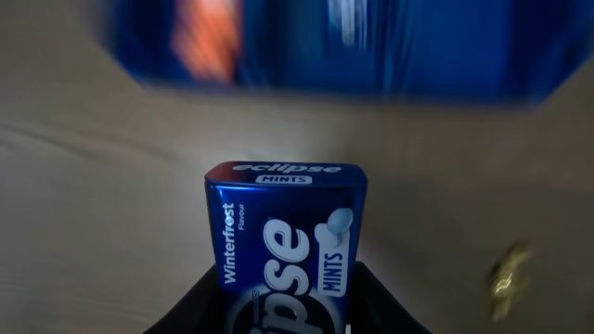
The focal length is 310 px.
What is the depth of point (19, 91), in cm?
26.1
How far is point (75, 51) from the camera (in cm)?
25.5
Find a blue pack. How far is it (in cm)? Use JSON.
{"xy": [285, 207], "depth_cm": 6.8}
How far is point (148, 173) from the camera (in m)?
0.25
